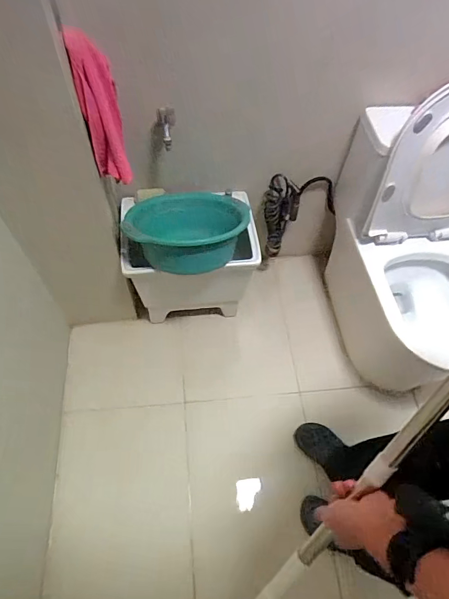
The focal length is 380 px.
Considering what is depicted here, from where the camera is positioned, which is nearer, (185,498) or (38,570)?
(38,570)

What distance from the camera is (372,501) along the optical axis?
498 millimetres

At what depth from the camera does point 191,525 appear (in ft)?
4.208

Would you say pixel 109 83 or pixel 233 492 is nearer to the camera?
pixel 109 83

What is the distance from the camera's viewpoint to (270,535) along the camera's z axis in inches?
51.05

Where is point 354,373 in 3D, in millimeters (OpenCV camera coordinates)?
(456, 261, 1340)

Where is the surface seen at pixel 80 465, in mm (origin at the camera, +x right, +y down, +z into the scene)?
(-463, 534, 1226)

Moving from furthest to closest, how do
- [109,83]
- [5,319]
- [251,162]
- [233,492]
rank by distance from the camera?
[233,492] > [5,319] > [251,162] > [109,83]

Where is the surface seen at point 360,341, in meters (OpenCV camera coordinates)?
(0.495, 0.154, 1.387)

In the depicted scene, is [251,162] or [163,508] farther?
[163,508]

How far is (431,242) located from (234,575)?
123.4cm

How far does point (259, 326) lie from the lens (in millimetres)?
1422

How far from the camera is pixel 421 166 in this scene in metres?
0.946

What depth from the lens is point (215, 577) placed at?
1233 mm

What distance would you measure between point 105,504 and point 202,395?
0.466m

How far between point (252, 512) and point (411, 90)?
4.505 ft

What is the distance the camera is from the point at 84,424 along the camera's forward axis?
121.5 cm

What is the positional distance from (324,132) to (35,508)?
1403 mm

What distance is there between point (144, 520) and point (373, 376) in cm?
91.7

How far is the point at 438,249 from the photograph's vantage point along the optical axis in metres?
1.171

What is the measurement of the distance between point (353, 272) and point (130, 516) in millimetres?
1149

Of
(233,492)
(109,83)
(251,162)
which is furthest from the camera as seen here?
(233,492)

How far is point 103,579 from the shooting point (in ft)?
3.800
